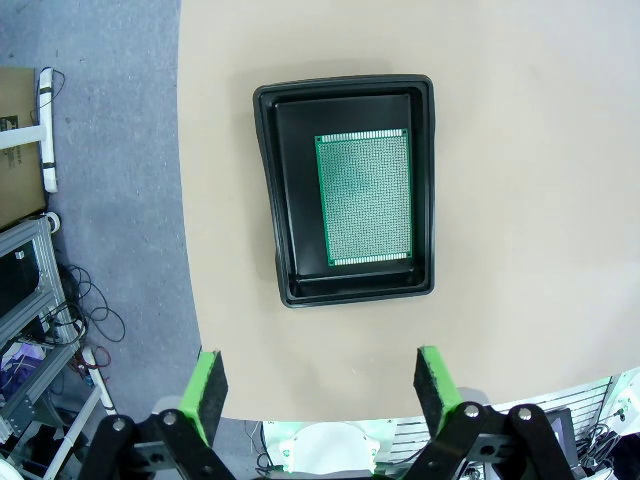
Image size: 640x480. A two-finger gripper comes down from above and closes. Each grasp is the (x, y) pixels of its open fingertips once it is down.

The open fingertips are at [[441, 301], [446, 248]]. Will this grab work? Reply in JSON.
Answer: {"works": false, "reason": "misses"}

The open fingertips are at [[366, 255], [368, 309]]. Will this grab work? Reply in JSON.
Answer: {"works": true}

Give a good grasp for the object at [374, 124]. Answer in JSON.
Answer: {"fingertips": [[399, 189], [436, 186]]}

